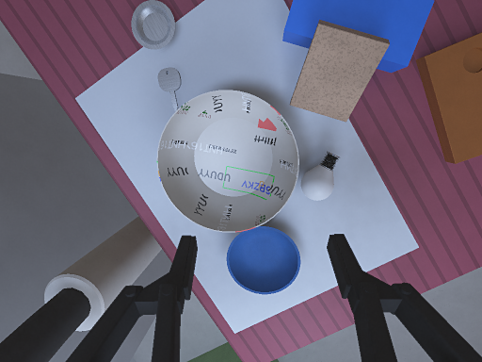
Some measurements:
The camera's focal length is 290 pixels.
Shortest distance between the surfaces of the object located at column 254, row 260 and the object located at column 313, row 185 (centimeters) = 5
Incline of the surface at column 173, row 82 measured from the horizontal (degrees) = 1
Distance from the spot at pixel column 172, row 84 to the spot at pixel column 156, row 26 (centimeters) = 6
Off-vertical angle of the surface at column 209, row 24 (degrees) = 90
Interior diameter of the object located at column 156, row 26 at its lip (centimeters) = 4
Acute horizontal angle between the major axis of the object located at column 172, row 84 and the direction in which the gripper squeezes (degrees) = 81
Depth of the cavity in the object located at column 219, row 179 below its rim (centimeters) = 5
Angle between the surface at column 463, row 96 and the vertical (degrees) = 90
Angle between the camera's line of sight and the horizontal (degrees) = 77
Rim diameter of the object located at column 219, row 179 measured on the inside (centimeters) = 15
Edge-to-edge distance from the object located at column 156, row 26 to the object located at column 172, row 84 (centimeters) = 2
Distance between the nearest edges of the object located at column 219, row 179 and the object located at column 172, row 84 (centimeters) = 3
